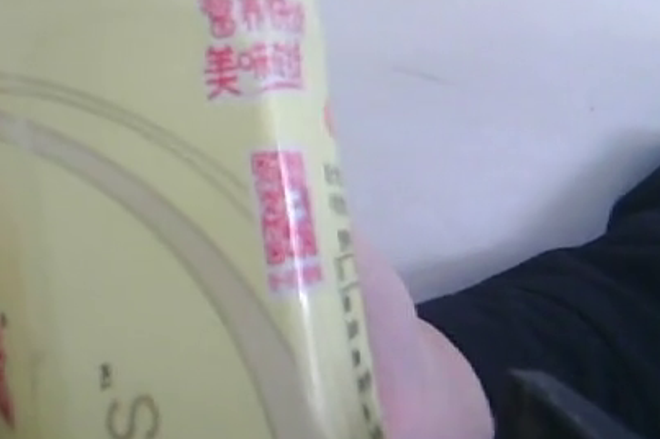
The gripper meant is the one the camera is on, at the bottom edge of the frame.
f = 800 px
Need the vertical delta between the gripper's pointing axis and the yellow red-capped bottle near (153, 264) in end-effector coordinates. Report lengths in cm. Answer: up: 3.6 cm
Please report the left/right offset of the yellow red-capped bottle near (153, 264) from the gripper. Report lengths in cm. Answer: left: 1.0 cm
